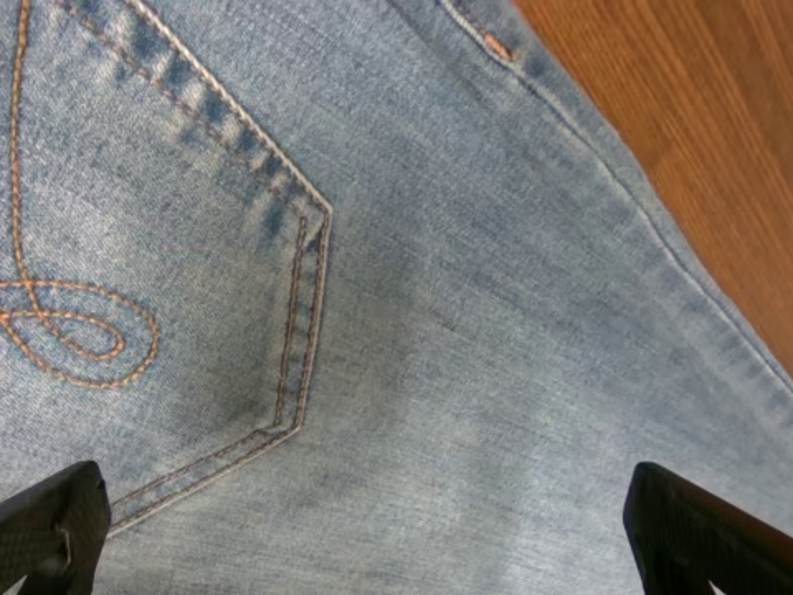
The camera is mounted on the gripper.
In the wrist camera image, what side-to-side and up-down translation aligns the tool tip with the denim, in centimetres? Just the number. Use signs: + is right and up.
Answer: -2.8, 1.6
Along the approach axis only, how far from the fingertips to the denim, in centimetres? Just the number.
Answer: 6.8
